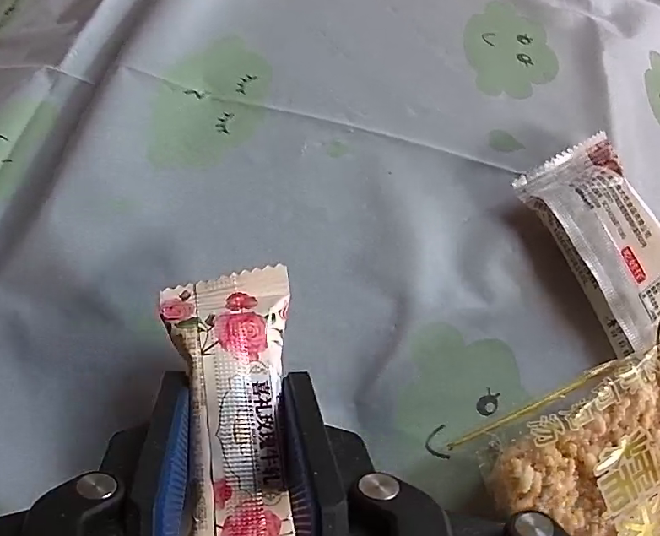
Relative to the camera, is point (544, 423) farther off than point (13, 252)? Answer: no
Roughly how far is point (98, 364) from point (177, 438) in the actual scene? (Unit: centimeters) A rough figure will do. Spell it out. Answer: six centimetres
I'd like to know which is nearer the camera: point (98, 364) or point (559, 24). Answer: point (98, 364)
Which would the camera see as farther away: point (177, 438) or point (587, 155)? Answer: point (587, 155)
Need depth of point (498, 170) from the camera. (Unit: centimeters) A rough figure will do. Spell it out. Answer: eighteen centimetres
